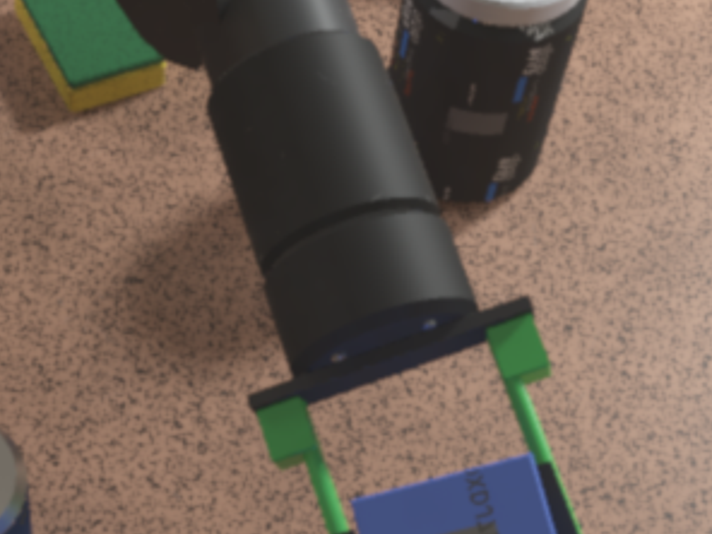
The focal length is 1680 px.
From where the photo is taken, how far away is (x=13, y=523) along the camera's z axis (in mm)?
619

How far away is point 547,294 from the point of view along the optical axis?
0.865m

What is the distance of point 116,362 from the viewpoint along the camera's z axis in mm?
809

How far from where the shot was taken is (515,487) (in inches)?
20.51

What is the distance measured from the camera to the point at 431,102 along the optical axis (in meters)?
0.840

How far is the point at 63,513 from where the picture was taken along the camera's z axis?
754 millimetres

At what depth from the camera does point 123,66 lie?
35.25 inches

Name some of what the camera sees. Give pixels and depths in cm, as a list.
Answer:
- jar [487, 37]: 79.6 cm
